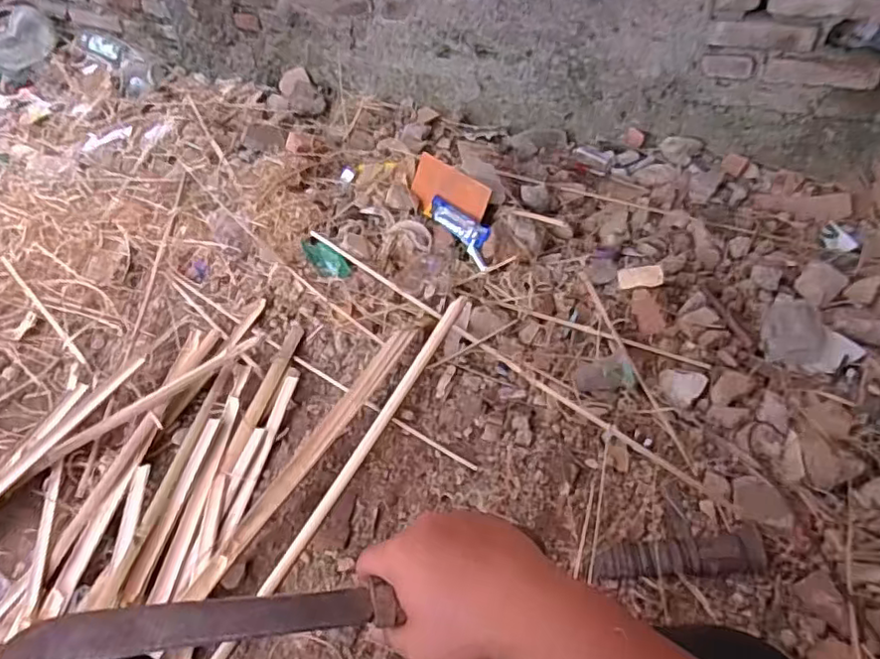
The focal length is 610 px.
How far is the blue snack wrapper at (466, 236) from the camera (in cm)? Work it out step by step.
Opposite edges: (431, 205), (488, 266)
Real span ≈ 16.3 cm
Span in pixels = √((488 − 431)² + (266 − 205)²) = 83 px
Depth = focal length × real span / span in pixels = 610 × 16.3 / 83 = 119.8 cm
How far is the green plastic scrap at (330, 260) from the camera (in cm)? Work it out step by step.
Opposite edges: (301, 242), (349, 275)
Real span ≈ 11.4 cm
Span in pixels = √((349 − 301)² + (275 − 242)²) = 58 px
Depth = focal length × real span / span in pixels = 610 × 11.4 / 58 = 119.9 cm
